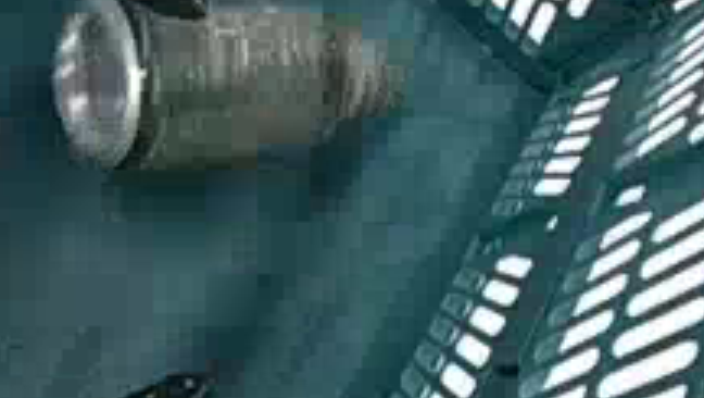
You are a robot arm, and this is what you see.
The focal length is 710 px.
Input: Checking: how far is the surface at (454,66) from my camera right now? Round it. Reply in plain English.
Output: It's 39 cm away.
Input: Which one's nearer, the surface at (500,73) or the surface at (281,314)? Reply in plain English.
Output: The surface at (281,314), I think.
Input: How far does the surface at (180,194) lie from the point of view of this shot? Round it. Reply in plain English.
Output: Roughly 32 cm from the viewpoint.
